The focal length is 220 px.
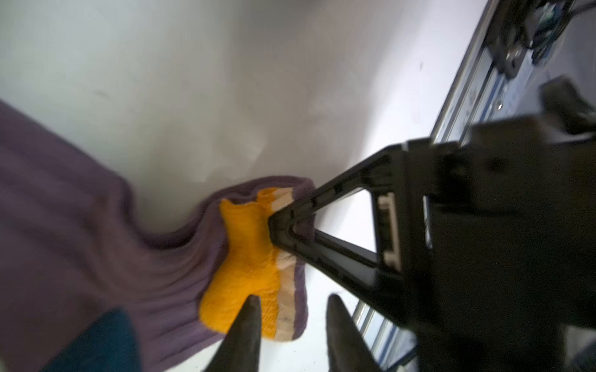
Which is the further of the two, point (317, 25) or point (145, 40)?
point (317, 25)

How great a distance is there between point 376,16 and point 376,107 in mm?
58

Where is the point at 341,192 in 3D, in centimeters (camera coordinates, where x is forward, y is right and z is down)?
(9.6, 1.9, 0.2)

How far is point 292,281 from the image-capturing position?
126mm

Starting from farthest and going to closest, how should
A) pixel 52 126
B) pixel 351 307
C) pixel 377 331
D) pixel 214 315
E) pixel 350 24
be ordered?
pixel 377 331 > pixel 351 307 > pixel 350 24 > pixel 214 315 > pixel 52 126

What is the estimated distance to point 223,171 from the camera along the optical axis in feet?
0.404

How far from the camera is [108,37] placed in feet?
0.291

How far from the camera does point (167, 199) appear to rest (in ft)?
0.368

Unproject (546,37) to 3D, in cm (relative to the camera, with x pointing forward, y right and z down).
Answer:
(27.5, 31.2, -17.5)

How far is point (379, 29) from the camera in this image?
0.158m

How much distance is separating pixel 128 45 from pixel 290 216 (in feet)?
0.334

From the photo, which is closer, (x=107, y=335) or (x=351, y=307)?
(x=107, y=335)

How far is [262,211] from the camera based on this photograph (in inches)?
4.74

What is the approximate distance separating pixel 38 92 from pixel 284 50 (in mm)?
110

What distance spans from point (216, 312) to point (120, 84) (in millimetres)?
114

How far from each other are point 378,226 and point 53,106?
13.7 cm

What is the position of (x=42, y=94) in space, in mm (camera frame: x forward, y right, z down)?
(83, -100, -33)

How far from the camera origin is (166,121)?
105 mm

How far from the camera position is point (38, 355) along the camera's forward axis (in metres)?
0.095

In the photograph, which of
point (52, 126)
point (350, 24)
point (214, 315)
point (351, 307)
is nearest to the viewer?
point (52, 126)

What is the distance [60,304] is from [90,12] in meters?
0.117

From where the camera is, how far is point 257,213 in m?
0.117

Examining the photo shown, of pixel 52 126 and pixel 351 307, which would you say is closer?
pixel 52 126
